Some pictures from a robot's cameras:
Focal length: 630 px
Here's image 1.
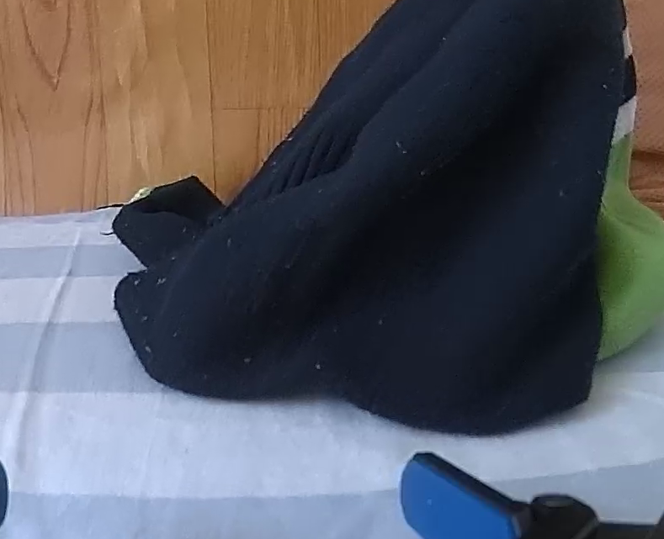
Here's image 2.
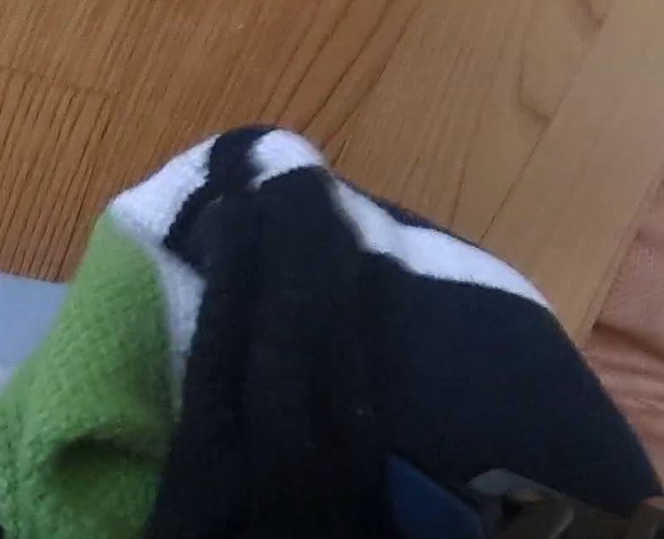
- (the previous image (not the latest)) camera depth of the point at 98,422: 24.2 centimeters
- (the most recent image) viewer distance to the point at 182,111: 22.7 centimeters
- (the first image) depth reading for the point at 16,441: 23.2 centimeters
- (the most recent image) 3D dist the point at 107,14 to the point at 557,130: 21.2 centimeters
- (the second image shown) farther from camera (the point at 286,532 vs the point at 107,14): the point at 107,14
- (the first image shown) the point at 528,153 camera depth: 21.6 centimeters
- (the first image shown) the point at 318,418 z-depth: 25.7 centimeters
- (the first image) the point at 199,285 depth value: 22.4 centimeters
